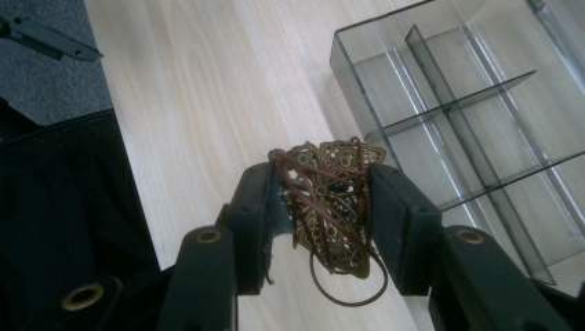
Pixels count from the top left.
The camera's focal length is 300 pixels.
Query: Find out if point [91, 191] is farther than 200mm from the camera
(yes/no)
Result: yes
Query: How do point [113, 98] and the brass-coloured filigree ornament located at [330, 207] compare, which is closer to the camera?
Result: the brass-coloured filigree ornament located at [330, 207]
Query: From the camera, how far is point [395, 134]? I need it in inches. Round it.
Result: 8in
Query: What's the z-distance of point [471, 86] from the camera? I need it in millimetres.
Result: 217mm
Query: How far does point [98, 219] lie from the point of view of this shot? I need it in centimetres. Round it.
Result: 29cm
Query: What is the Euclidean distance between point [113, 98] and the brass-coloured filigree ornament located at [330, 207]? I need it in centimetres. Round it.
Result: 20cm
